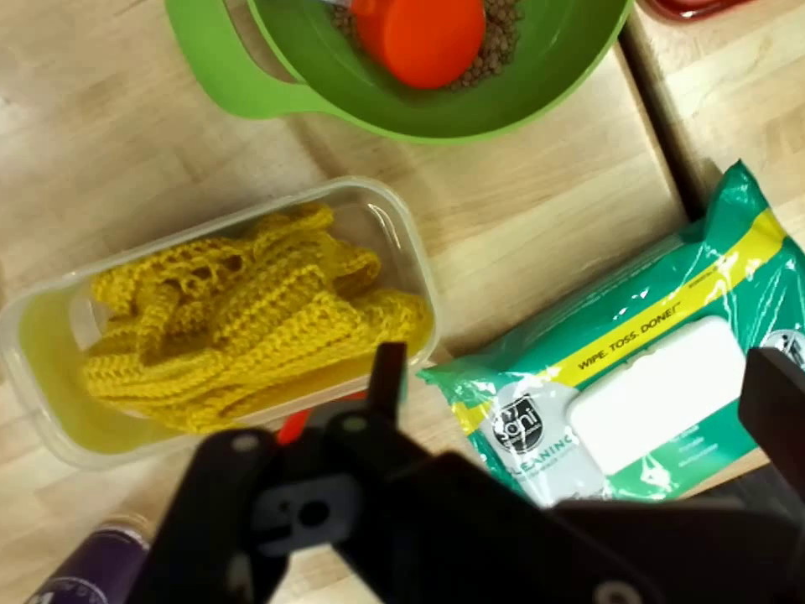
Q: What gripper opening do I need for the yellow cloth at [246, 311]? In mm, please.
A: Just about 97 mm.
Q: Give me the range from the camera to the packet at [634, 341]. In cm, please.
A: Estimated at 35.9 cm.
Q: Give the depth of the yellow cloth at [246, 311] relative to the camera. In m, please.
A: Somewhere near 0.299 m.
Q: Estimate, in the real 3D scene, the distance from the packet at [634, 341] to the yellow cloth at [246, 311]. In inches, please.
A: roughly 8.4 in
